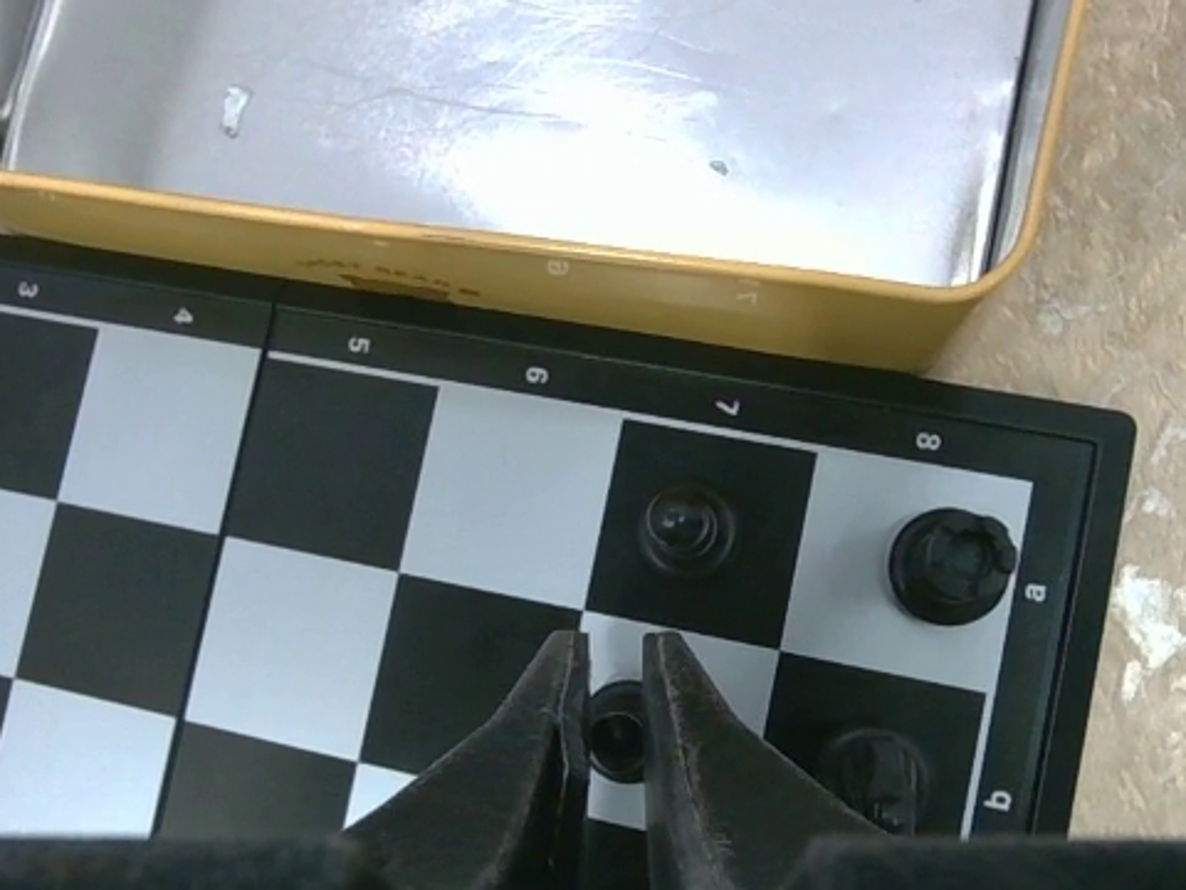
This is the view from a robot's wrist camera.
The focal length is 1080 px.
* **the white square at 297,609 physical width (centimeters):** 3
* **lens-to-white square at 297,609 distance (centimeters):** 18
